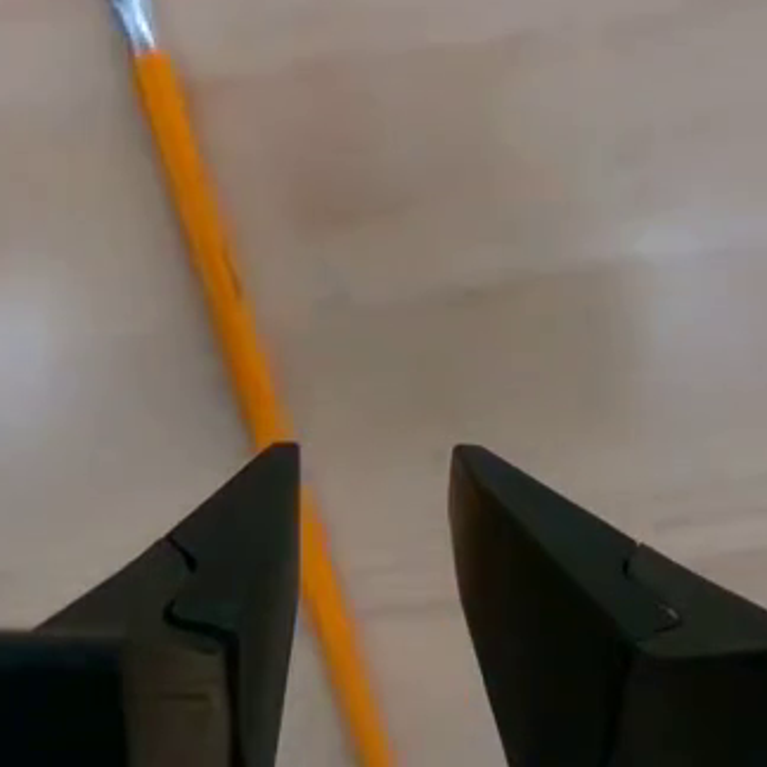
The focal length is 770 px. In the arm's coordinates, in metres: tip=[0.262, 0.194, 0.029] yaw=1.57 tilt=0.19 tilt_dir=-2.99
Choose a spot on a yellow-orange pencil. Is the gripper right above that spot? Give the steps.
Yellow-orange pencil: pixel (207, 252)
Where the gripper would land: (376, 409)
Offset right in the picture ≈ -0.033 m
Offset up in the picture ≈ 0.032 m
Picture right, in the arm's axes = (cos(yaw), sin(yaw)) = (cos(1.57), sin(1.57)) = (0.001, 1.000)
Picture up, in the arm's axes = (-sin(yaw), cos(yaw)) = (-1.000, 0.001)
Move = offset right × picture right + offset up × picture up = -0.033 × (0.001, 1.000) + 0.032 × (-1.000, 0.001) = (-0.032, -0.033) m
Target = tip + move = (0.262, 0.194) + (-0.032, -0.033) = (0.230, 0.161) m
Distance to move = √((-0.032)² + (-0.033)²) = 0.046 m
Lined up (within 0.02 m)? 0.046 ≥ 0.02, so no
